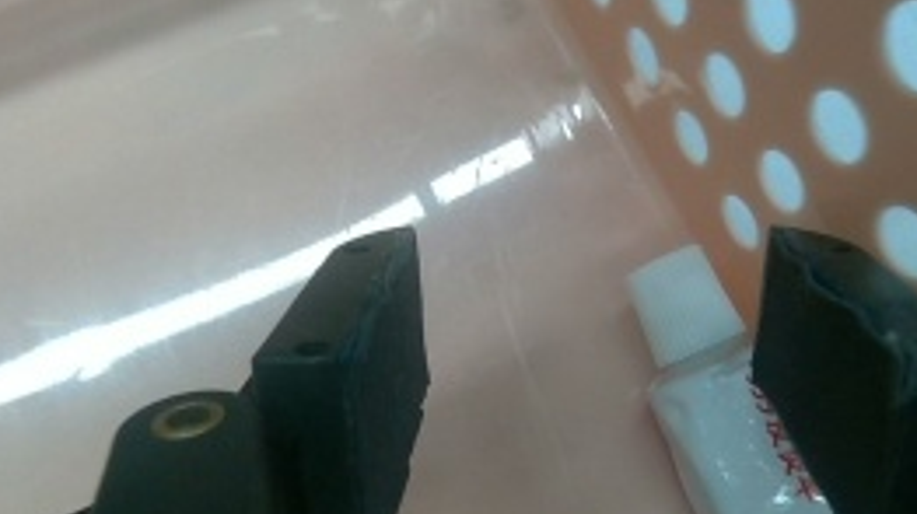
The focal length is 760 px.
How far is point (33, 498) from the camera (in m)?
0.120
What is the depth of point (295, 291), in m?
0.128
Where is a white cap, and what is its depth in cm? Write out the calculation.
Location: (684, 309)
Endpoints: (642, 321), (722, 286)
Size in the image = √((722 − 642)² + (321 − 286)²) = 87 px
Physical size ≈ 1.5 cm
Depth = focal length × physical size / size in the image = 760 × 1.5 / 87 = 13.1 cm
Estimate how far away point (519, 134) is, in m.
0.135
